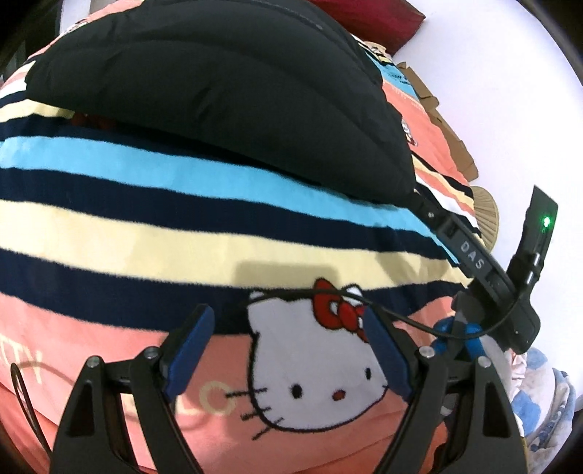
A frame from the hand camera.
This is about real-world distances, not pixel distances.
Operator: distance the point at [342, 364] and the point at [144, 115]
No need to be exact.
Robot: 0.29 m
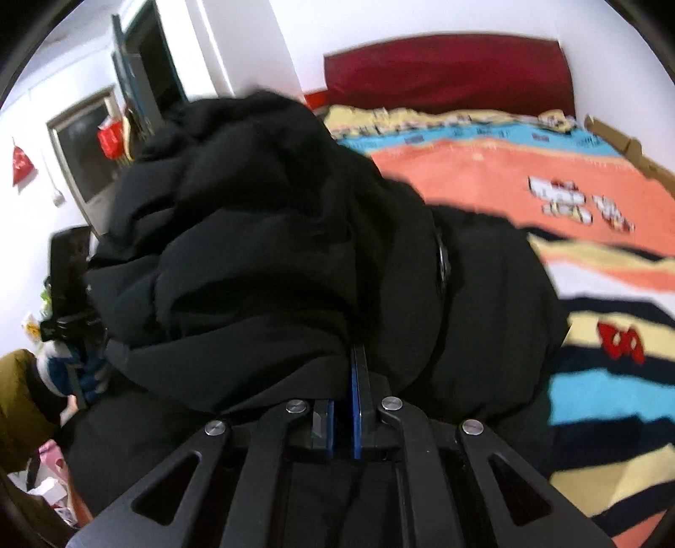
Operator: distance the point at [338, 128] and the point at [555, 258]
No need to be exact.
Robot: 1.35 m
